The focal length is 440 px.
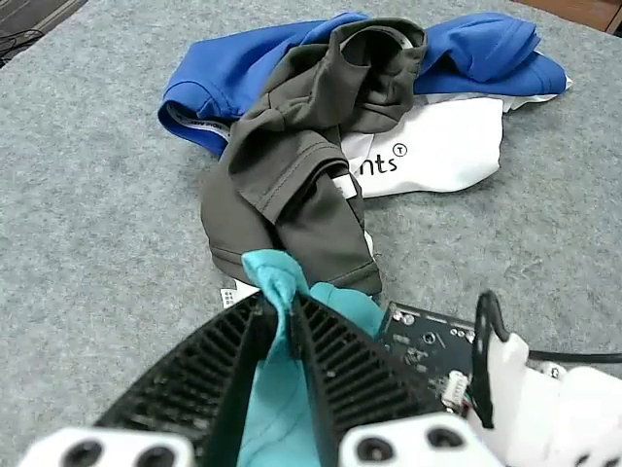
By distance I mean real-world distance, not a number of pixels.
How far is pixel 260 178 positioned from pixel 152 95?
0.20 meters

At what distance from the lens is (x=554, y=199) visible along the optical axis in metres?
0.33

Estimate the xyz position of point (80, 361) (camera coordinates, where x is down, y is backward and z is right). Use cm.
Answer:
(9.6, -31.8, -15.7)

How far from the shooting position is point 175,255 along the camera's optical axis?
13.48 inches

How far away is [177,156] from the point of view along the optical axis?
39.0 cm

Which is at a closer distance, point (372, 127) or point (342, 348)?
point (342, 348)

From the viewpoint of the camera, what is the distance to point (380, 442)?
7.4 cm

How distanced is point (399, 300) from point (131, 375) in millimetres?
191

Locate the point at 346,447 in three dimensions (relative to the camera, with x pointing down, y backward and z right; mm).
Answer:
(36, -72, 8)

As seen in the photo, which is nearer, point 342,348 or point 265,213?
point 342,348

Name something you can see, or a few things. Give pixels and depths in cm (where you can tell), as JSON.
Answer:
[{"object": "teal shirt", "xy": [283, 277]}, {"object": "dark grey shirt", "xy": [302, 165], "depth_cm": 28.1}, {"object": "blue shirt", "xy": [244, 68], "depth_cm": 37.0}]

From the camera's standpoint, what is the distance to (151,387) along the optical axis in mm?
90

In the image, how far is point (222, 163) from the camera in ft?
1.00

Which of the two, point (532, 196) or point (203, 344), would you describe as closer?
point (203, 344)

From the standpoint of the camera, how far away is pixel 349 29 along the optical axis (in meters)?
0.32

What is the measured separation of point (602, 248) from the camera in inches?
12.10

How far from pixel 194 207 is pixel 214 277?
0.224ft

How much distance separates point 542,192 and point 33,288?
39.9 centimetres
